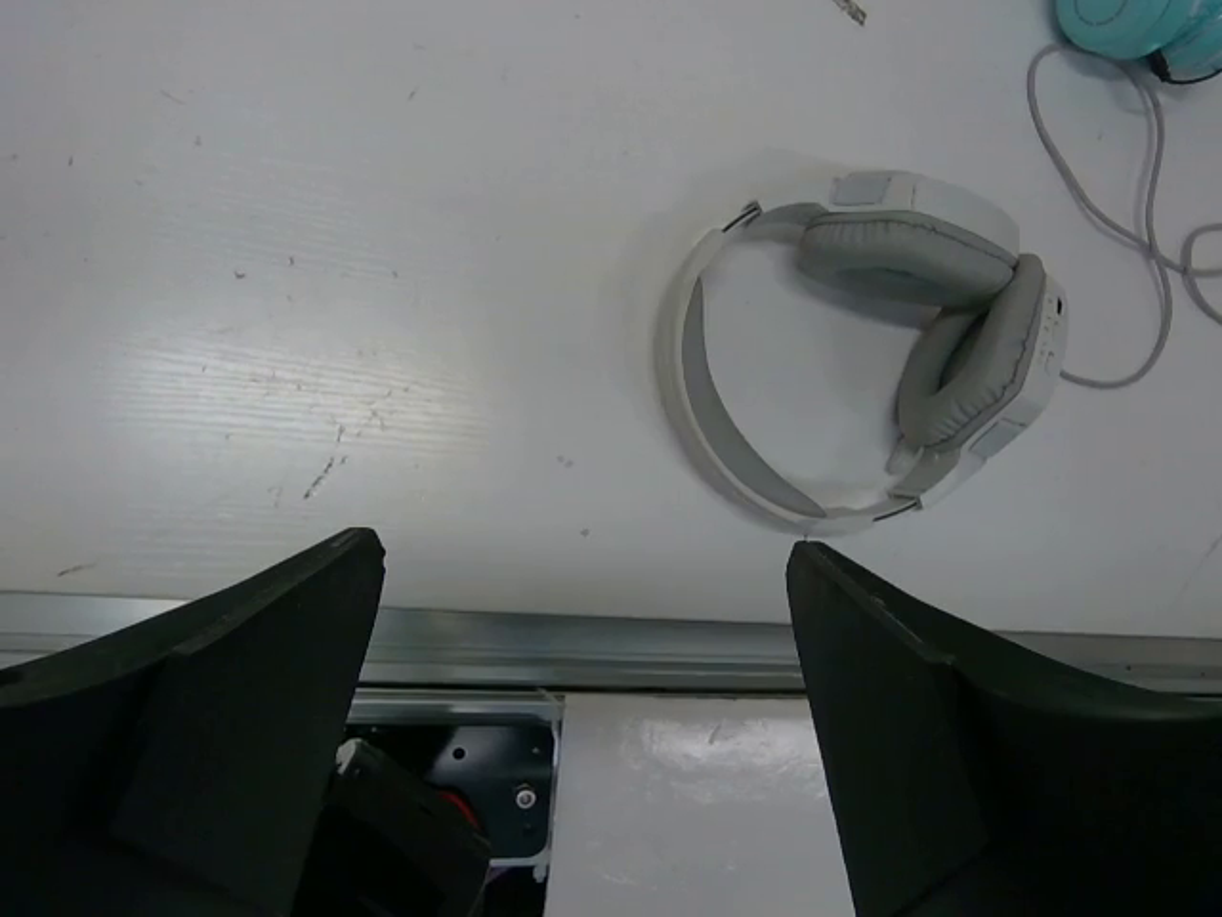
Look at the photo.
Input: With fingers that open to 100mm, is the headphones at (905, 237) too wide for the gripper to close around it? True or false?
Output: true
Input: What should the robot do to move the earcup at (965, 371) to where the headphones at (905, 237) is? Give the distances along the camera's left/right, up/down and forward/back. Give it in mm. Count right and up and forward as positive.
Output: [-45, 64, -31]
